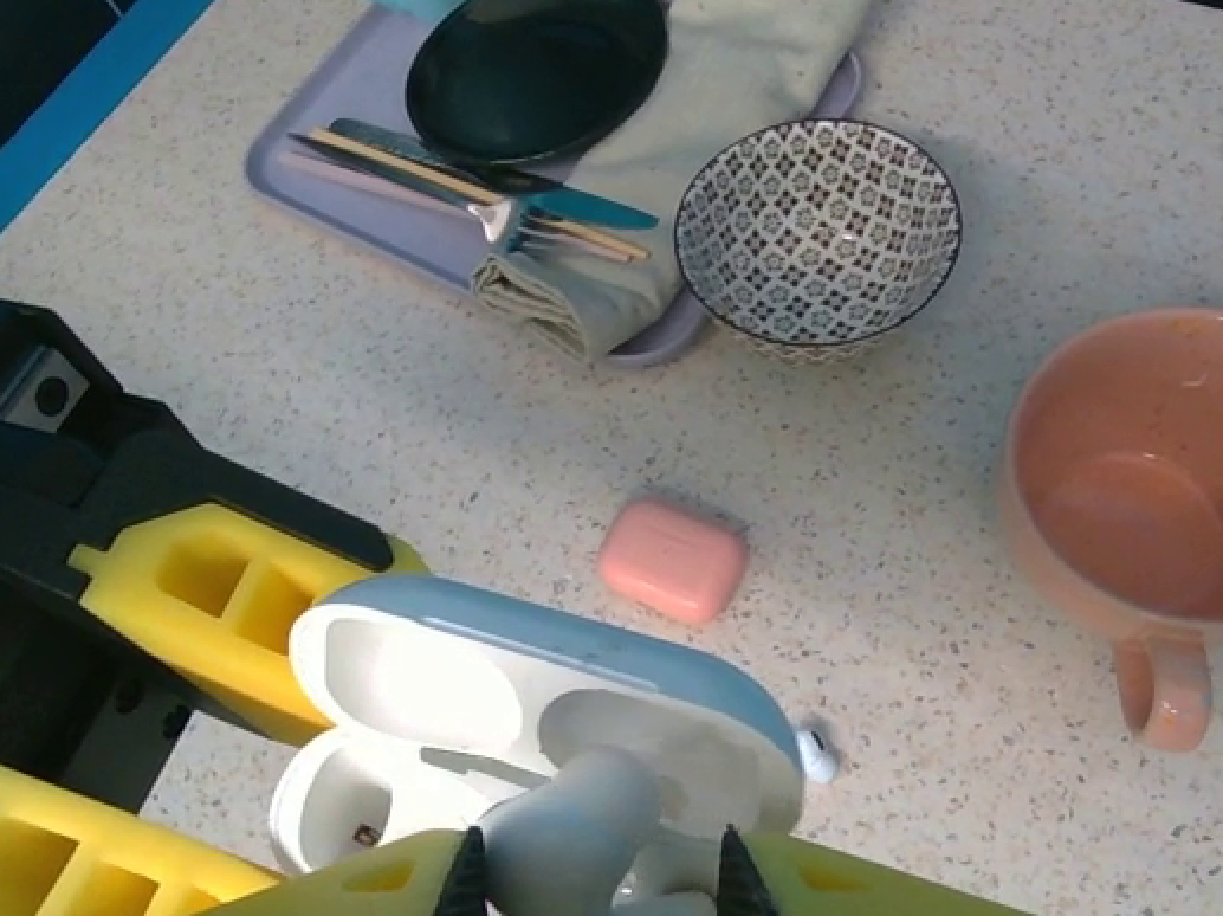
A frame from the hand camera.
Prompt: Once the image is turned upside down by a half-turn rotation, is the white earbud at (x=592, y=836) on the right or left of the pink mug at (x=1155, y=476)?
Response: Right.

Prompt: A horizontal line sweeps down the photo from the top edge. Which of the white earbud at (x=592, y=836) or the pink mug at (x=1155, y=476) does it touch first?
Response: The pink mug.

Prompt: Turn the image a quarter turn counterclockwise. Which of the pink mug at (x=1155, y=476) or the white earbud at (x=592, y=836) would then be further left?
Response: The pink mug.

